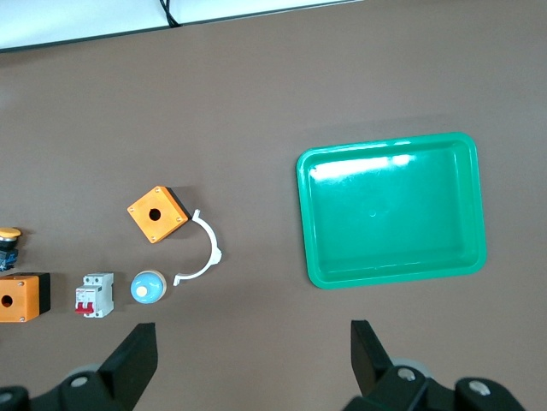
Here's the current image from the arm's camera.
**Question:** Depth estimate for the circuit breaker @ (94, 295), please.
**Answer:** 0.589 m.

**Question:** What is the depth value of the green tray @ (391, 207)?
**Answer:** 0.636 m.

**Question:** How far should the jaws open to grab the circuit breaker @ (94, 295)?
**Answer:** 0.062 m.

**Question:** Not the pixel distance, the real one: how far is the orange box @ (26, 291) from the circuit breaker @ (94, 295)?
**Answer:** 0.128 m.

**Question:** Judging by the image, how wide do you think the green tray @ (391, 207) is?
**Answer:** 0.333 m.

